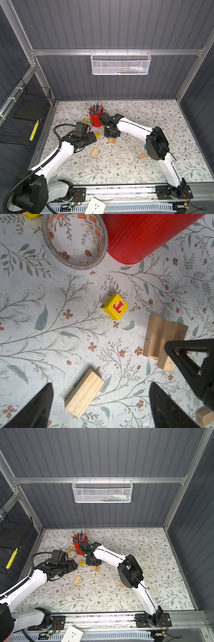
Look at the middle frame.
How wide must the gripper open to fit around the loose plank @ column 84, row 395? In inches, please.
I'd put it at 1.3 inches.
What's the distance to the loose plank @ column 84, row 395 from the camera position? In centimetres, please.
The loose plank @ column 84, row 395 sits about 18.0 centimetres away.
